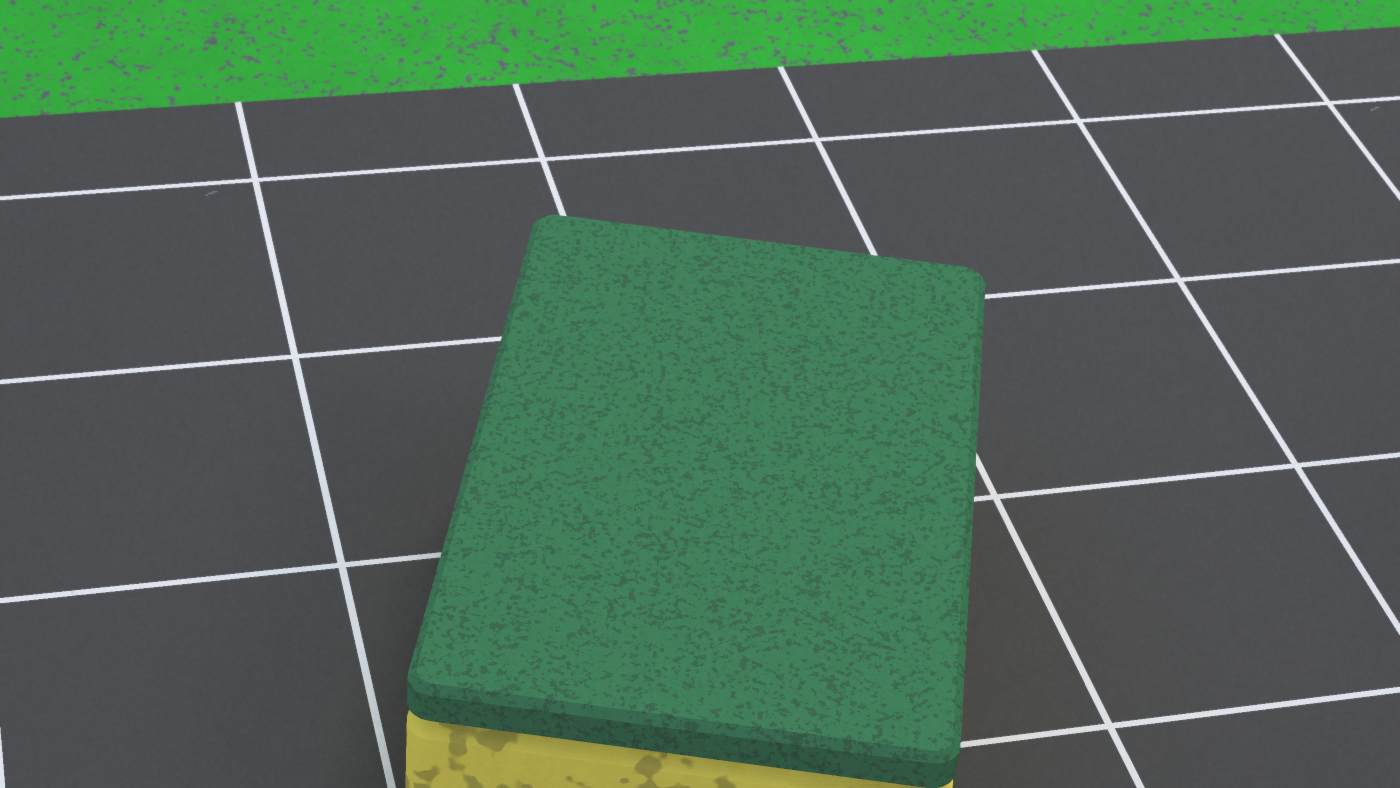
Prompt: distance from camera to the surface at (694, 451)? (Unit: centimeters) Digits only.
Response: 36.4

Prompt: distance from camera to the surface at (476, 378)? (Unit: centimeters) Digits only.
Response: 43.6

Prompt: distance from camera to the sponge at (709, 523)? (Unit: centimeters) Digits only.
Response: 35.3

